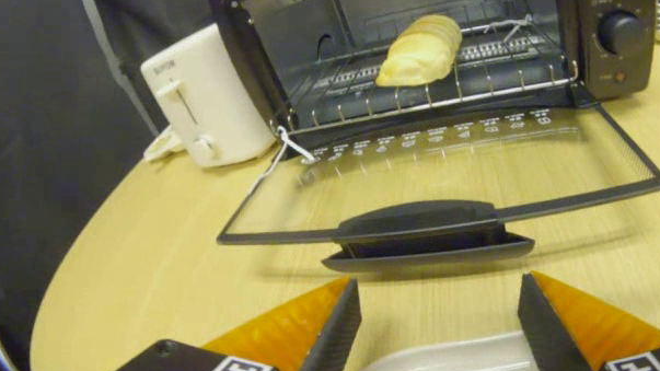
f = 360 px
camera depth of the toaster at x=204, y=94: 32.5 centimeters
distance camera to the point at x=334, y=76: 35.6 centimeters
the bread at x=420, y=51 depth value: 21.1 centimeters
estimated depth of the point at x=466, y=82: 25.9 centimeters
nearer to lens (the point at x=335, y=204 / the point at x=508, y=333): the point at x=508, y=333
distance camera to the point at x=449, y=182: 23.8 centimeters
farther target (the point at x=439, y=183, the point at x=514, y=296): the point at x=439, y=183
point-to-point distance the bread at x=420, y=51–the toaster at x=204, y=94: 21.5 centimeters
